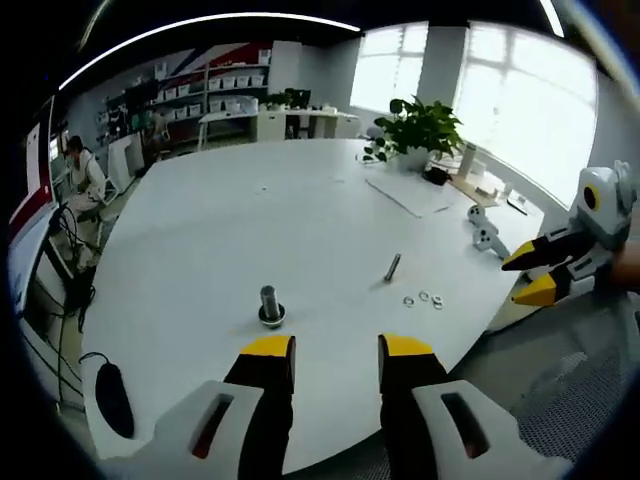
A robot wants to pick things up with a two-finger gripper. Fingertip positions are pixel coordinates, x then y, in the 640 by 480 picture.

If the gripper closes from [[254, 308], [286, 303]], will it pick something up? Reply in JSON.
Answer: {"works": true}

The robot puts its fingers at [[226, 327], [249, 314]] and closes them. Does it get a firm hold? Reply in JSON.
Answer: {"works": false, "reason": "misses"}

